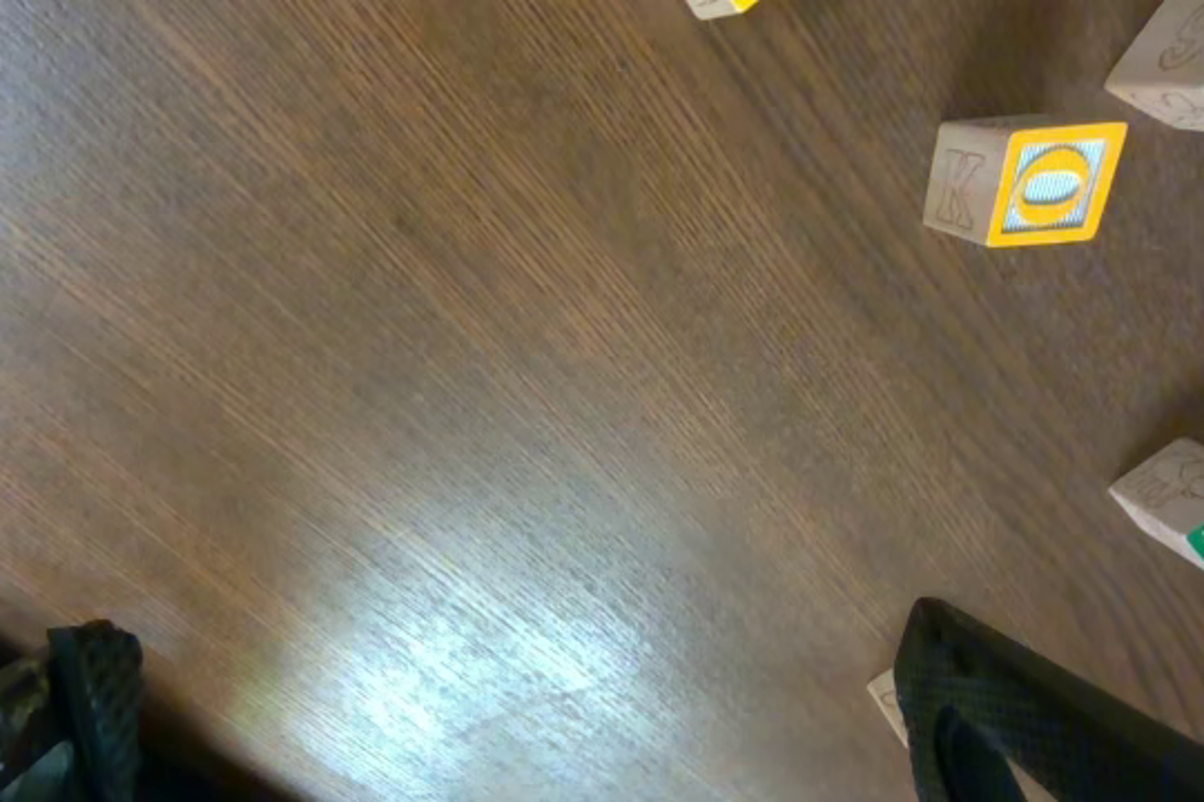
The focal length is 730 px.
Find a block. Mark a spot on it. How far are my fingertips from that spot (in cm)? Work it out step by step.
Where the fingertips would meet: pixel (489, 658), depth ≈ 9.5 cm
Block: pixel (1022, 168), depth ≈ 18.7 cm
Ahead = object depth − fingertip depth = 18.7 − 9.5 = 9.2 cm
Right of the fingertips ≈ 13.8 cm
Down from the fingertips ≈ -9.5 cm
Total distance = √(ahead² + right² + down²) = √(9.2² + 13.8² + (-9.5)²) = 19.1 cm
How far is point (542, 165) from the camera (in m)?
0.211
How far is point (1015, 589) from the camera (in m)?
0.287
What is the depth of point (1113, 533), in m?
0.276
